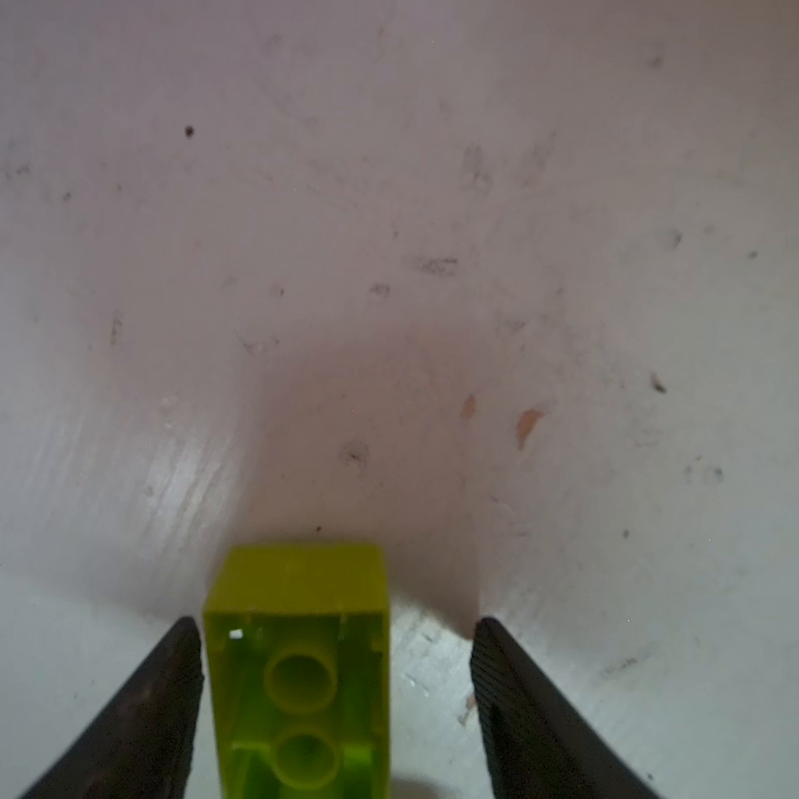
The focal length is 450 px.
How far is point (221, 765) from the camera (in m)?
0.082
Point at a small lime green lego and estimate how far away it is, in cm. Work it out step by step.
Pixel: (299, 603)
Edge pixels: (209, 672), (388, 671)
Apparent size = √((388 - 209)² + (672 - 671)²) = 179 px
Real size ≈ 3.2 cm
Distance from the camera = focal length · real size / apparent size = 450 · 3.2 / 179 = 8.0 cm
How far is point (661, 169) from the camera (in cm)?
7.8
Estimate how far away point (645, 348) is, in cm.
8.5
